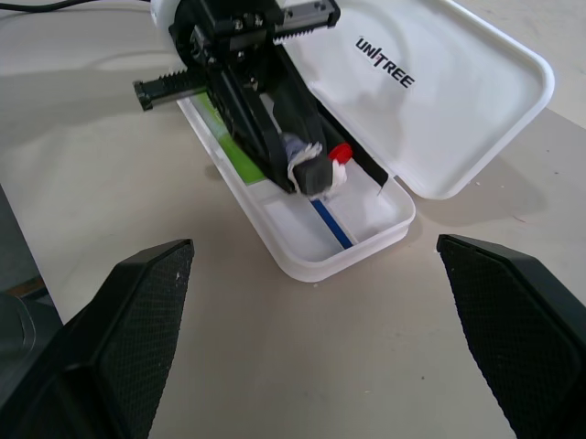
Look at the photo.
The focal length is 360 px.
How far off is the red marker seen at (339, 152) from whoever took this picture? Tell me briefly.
About 23.8 cm.
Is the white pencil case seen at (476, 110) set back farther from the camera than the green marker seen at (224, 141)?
Nope.
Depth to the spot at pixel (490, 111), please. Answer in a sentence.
Its depth is about 19.1 cm.
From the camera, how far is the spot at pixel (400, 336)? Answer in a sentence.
The depth is 18.4 cm.
